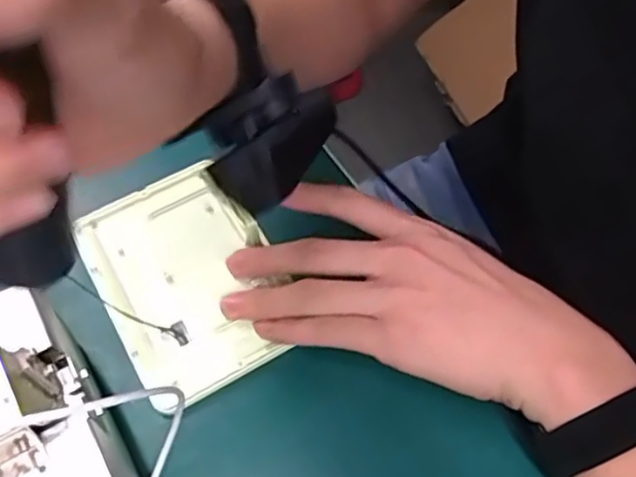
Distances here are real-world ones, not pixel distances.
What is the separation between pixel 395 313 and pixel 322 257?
5.1cm

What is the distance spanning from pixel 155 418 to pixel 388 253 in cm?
15.0

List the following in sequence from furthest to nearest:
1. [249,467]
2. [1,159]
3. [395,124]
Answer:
[395,124] > [249,467] > [1,159]

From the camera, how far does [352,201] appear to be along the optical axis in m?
0.371

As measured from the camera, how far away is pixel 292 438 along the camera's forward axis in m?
0.357

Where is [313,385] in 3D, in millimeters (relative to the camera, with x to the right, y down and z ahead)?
(-3, 80, 370)

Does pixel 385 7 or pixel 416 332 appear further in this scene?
pixel 385 7

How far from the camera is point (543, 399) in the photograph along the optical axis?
0.310m

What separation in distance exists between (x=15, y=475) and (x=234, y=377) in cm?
12.6

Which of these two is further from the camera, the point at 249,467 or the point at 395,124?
the point at 395,124

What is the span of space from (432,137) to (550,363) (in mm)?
808

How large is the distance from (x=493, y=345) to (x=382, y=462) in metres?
0.088

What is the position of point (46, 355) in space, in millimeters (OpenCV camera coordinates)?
(-120, 52, 300)

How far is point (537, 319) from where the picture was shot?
0.323m

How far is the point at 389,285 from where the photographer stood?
1.132 feet

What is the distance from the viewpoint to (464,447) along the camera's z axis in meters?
0.356

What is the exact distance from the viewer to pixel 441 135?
1.082 m

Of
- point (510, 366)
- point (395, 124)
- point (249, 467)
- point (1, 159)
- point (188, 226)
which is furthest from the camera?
point (395, 124)

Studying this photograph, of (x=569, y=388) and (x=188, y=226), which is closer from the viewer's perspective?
(x=569, y=388)

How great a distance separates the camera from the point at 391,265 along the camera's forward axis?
0.349m

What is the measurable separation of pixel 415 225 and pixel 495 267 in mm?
47

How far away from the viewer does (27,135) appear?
0.171 meters

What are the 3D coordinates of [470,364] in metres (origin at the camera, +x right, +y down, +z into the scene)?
(0.073, 0.060, 0.323)
